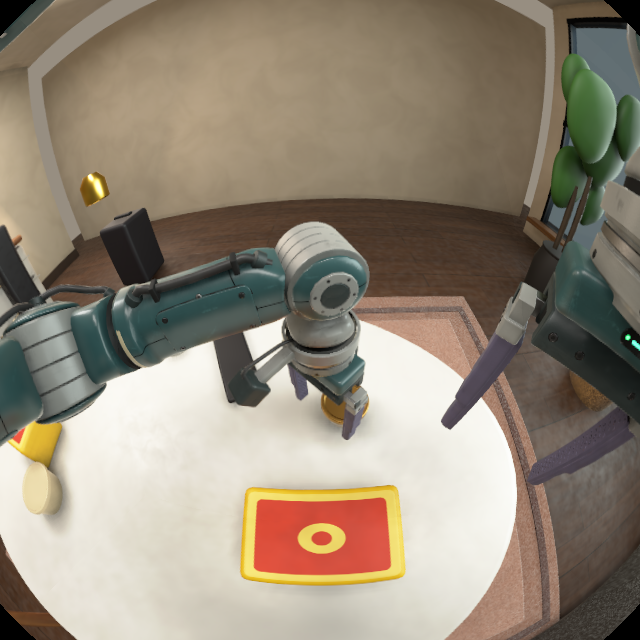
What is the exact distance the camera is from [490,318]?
117.7cm

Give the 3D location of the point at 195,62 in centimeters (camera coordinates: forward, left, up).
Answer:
(134.8, 118.0, 244.1)

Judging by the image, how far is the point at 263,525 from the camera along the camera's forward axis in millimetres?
214

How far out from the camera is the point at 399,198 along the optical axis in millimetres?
2485

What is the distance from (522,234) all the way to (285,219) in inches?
96.42

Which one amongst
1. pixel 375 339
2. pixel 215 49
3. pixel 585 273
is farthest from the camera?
pixel 215 49

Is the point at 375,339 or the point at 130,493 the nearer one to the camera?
the point at 130,493

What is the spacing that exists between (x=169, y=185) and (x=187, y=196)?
26.6 cm

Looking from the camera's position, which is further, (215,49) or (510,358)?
(215,49)

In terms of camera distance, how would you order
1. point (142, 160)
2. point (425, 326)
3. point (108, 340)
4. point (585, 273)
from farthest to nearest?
point (142, 160), point (425, 326), point (108, 340), point (585, 273)

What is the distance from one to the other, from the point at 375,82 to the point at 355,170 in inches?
37.92

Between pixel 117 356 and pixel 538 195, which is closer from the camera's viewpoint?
pixel 117 356

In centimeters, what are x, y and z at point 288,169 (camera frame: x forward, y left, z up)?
(227.4, 31.6, 151.1)

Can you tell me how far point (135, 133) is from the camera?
1.75 m

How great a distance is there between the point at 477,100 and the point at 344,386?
3.10m

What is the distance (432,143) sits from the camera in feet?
6.62

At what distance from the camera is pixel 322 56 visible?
1.44 m

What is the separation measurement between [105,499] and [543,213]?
3.24 metres

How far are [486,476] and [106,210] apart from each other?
4021 mm

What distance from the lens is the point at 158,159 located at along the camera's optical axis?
2028 millimetres

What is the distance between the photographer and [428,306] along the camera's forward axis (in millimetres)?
1231

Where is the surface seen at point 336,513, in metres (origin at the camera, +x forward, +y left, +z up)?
(0.224, -0.018, -0.210)

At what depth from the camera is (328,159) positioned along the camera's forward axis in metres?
2.21
